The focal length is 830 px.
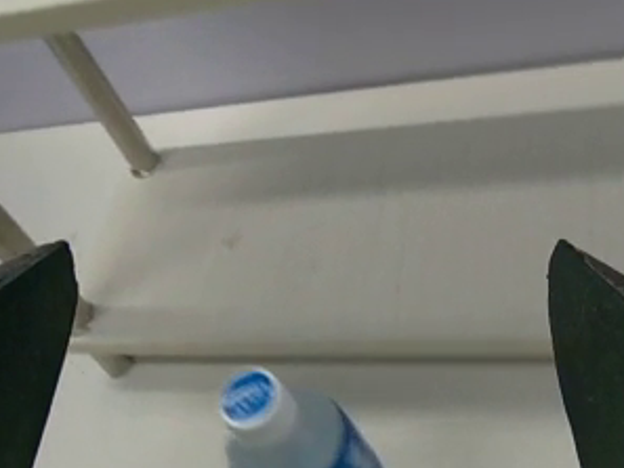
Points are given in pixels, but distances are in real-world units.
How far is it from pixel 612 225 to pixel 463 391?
0.150m

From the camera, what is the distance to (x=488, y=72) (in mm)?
754

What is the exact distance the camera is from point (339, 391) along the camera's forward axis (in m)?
0.600

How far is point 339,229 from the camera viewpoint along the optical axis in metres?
0.607

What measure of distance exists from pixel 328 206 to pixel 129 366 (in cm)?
20.9

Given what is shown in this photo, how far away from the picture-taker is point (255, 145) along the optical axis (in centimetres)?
69.6

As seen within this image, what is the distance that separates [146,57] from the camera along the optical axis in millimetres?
825

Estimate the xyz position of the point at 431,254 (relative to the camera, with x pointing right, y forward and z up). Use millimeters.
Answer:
(82, 566, -14)

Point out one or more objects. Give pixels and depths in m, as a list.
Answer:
- shelf (309,267): 0.594 m

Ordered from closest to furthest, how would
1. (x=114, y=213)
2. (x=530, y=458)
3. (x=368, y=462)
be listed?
(x=368, y=462) → (x=530, y=458) → (x=114, y=213)

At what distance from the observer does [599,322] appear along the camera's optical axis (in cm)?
11.8

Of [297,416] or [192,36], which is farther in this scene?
[192,36]

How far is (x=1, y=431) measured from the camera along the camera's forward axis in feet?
0.403

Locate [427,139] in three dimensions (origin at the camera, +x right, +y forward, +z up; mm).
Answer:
(90, 635, 74)

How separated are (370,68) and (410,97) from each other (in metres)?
0.048

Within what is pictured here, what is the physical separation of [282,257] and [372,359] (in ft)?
0.325

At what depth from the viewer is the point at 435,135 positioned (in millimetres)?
635

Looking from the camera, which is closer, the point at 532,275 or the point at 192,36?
the point at 532,275
